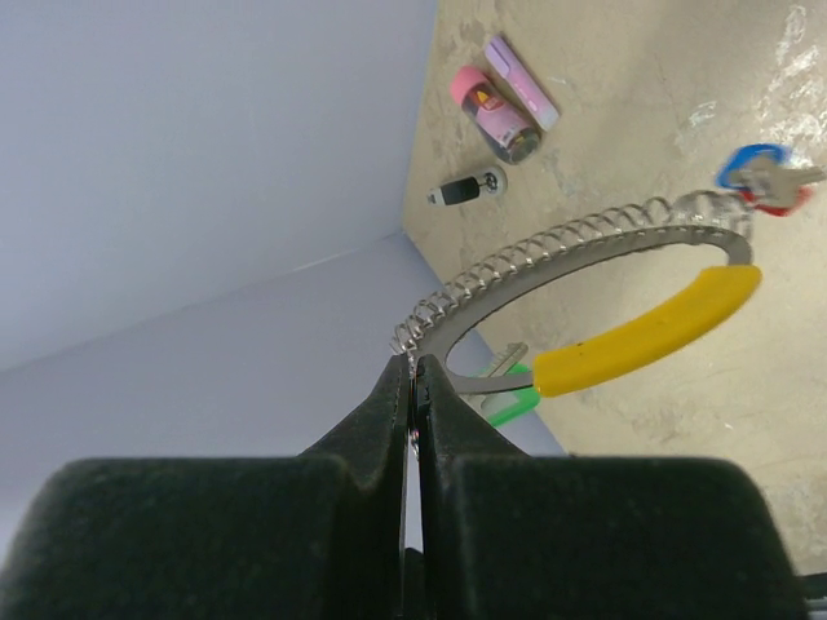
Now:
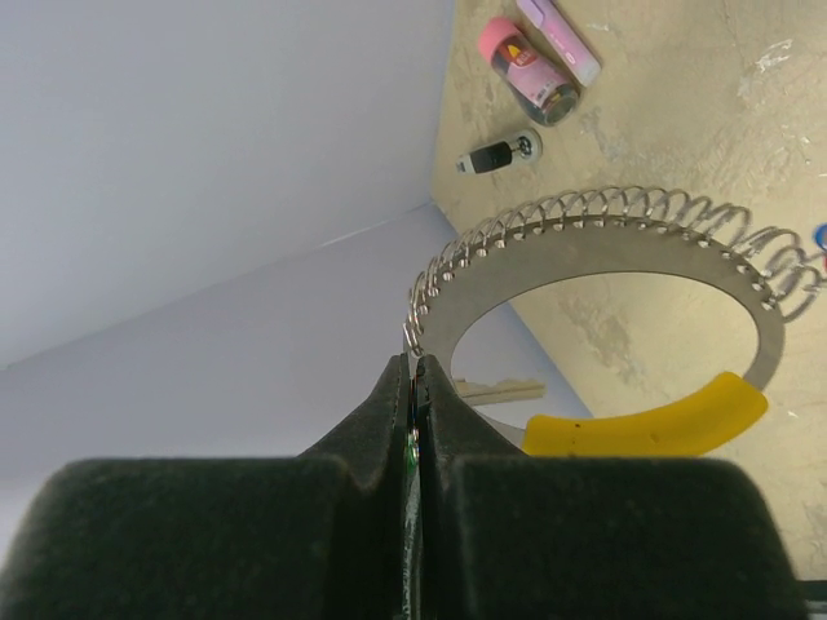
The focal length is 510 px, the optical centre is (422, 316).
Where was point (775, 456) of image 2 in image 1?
hidden
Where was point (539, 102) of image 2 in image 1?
[505, 143]
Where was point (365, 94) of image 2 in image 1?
[343, 129]
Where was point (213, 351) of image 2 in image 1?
[185, 371]
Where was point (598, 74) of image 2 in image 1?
[557, 120]
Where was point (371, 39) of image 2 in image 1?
[351, 79]
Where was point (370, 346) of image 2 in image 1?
[341, 368]
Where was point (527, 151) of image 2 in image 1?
[493, 186]
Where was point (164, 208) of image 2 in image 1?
[144, 229]
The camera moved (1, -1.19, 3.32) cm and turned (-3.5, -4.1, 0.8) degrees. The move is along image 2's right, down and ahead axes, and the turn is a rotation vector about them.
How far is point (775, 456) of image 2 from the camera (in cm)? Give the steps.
Same point in image 1: hidden, so can't triangulate
Estimated depth ≈ 46.3 cm
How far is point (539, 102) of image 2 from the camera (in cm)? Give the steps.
Same point in image 1: (505, 143)
Lens distortion: small
With the camera's turn undone = (505, 143) rotated by (3.5, 4.1, -0.8) degrees = (543, 103)
Disparity in x = 543 − 539 = 4 px, too small to triangulate
Estimated depth ≈ 47.6 cm
